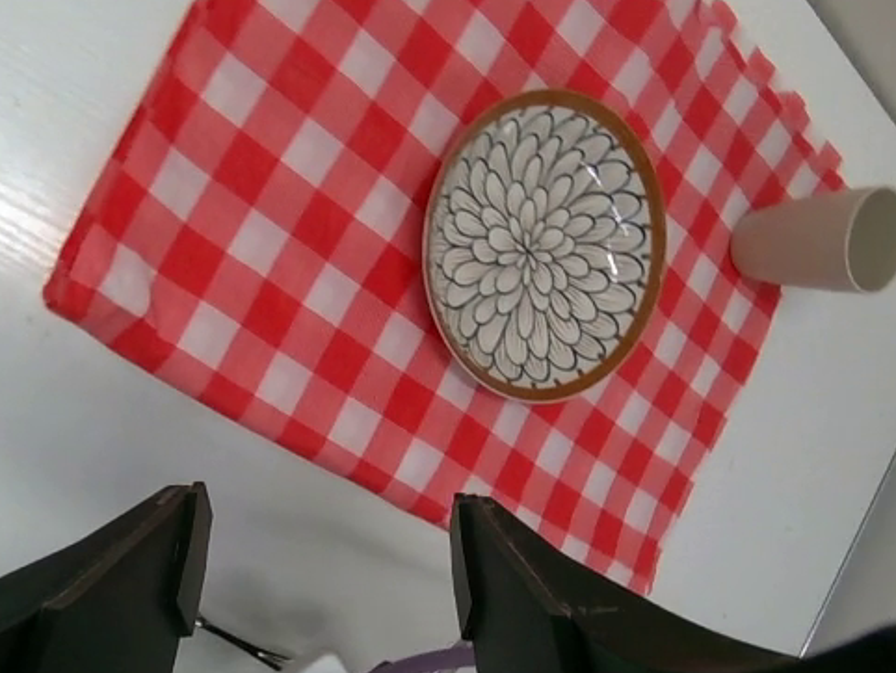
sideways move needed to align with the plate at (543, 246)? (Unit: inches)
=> right 5.4 inches
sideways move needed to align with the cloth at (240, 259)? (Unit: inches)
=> left 2.5 inches
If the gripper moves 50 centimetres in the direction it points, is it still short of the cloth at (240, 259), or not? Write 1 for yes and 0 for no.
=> 0
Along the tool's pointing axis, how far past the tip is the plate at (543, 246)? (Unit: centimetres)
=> 34.7 centimetres
